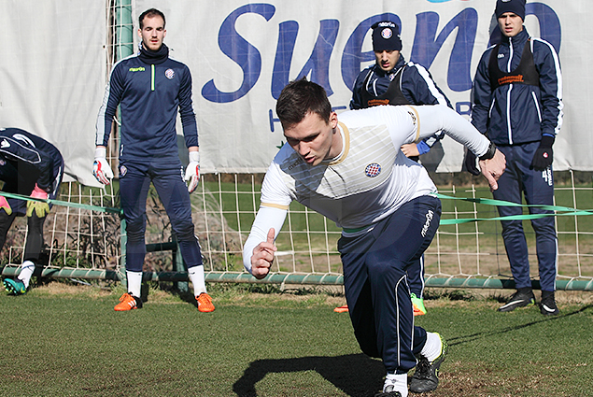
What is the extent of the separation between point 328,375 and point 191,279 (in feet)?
9.02

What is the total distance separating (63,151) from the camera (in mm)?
7934

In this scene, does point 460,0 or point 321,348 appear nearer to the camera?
point 321,348

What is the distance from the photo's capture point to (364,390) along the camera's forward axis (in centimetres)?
399

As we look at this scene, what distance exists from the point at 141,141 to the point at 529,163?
131 inches

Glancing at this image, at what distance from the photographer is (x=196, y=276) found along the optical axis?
6.80 m

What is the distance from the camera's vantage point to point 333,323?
5950mm

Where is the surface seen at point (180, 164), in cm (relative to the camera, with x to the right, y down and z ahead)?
(-104, -30, 684)

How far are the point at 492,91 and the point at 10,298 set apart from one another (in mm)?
4875

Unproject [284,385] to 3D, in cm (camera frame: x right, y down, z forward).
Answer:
(-7, 102, 412)

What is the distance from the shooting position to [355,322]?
3.79 m

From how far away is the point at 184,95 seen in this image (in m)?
6.84

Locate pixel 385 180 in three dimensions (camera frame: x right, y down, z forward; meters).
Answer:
(0.43, -0.09, 3.64)

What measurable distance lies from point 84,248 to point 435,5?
15.2ft

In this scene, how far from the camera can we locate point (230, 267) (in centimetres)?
838

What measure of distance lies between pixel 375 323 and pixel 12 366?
7.83ft

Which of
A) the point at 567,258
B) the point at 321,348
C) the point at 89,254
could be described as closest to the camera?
the point at 321,348

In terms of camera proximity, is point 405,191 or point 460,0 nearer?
point 405,191

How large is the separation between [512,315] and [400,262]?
2.83 meters

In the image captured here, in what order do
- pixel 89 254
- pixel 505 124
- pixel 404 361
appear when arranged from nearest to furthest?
pixel 404 361 < pixel 505 124 < pixel 89 254

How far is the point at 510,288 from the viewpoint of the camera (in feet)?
21.1

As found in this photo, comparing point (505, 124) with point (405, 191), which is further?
point (505, 124)

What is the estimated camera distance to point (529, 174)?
606cm
